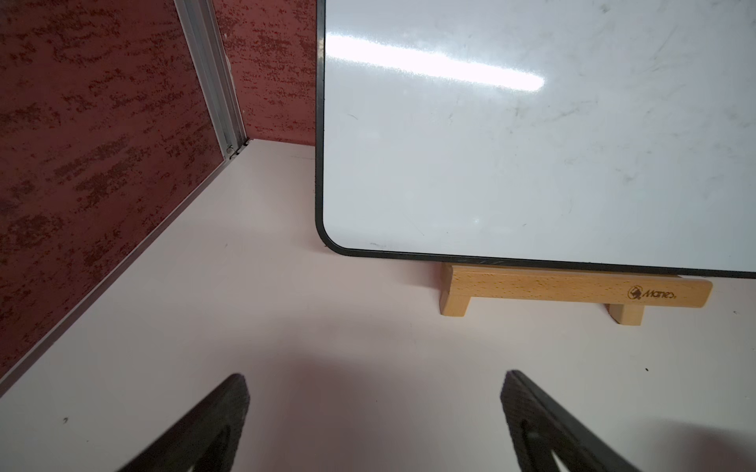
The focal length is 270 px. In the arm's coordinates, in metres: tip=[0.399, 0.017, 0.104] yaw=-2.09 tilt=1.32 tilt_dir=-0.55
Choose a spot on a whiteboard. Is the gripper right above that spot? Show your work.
Whiteboard: pixel (531, 133)
Where the gripper would land: (362, 450)
Error right in the image: about 0.102 m
Error up in the image: about 0.136 m
Image right, in the arm's axes = (cos(yaw), sin(yaw)) = (cos(-2.09), sin(-2.09)) = (-0.496, -0.868)
Image up, in the arm's axes = (-sin(yaw), cos(yaw)) = (0.868, -0.496)
Move = error right * image right + error up * image up = 0.102 * (-0.496, -0.868) + 0.136 * (0.868, -0.496) = (0.067, -0.156) m
Goal = tip + move = (0.399, 0.017) + (0.067, -0.156) = (0.466, -0.139) m
Distance to move = sqrt(0.067^2 + (-0.156)^2) = 0.170 m
Lined up (within 0.02 m)? 0.170 >= 0.02, so no
